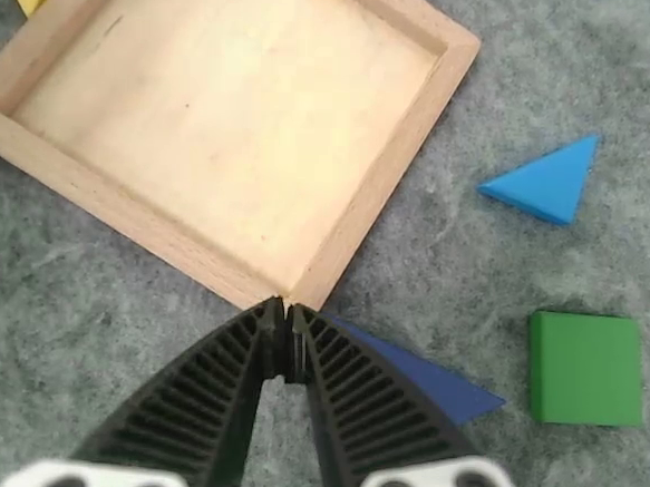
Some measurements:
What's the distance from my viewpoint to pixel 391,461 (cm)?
roughly 7.6 centimeters
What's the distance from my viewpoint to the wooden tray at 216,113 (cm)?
roughly 16.3 centimeters
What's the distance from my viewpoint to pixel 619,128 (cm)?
roughly 18.5 centimeters
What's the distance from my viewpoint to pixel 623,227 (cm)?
roughly 18.0 centimeters
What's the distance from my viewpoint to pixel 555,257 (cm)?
roughly 17.5 centimeters
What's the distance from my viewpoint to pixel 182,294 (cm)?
roughly 15.4 centimeters
